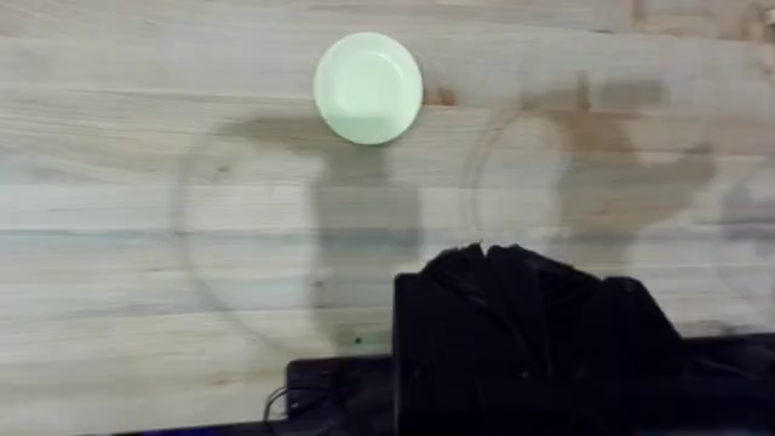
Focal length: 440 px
- I'm wondering whether the cream plate is less wide than 20cm. Answer yes or no.
= Yes.
- camera to the cream plate distance pls
Report lengths in centimetres. Just the number.
= 47.2
